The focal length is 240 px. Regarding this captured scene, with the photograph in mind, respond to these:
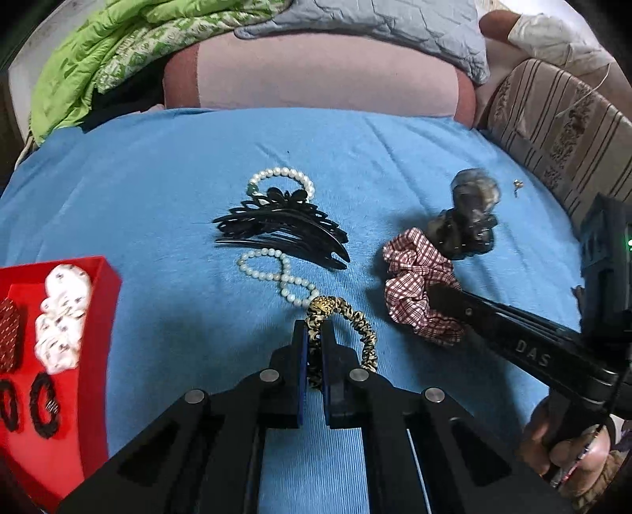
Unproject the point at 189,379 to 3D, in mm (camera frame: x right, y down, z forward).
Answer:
(-82, 75, 133)

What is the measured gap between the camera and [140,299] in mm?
158

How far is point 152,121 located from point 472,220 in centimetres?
53.9

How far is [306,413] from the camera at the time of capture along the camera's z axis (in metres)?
0.13

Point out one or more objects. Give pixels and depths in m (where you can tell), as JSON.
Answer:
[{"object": "leopard-print hair tie", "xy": [358, 322]}, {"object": "red box", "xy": [95, 316]}, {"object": "white spotted scrunchie", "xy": [61, 316]}, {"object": "black hair comb", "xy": [284, 225], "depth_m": 0.183}, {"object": "pale bead bracelet", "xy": [277, 273]}, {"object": "pearl bracelet", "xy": [283, 172]}]

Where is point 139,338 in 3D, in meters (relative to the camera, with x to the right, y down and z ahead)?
(-0.130, 0.054, 0.141)

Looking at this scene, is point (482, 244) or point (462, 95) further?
point (462, 95)

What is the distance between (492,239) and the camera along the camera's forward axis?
170 millimetres

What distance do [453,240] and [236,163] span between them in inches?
9.96

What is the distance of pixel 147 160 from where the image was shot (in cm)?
26.4

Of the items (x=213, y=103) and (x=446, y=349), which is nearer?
(x=446, y=349)

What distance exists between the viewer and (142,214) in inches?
8.17

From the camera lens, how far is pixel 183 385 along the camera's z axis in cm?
13.0

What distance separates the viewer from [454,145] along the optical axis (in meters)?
0.38

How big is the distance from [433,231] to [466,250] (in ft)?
0.11

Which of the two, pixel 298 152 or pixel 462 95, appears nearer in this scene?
pixel 298 152

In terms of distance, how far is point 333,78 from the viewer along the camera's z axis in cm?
39.6

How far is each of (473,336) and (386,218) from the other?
144 mm
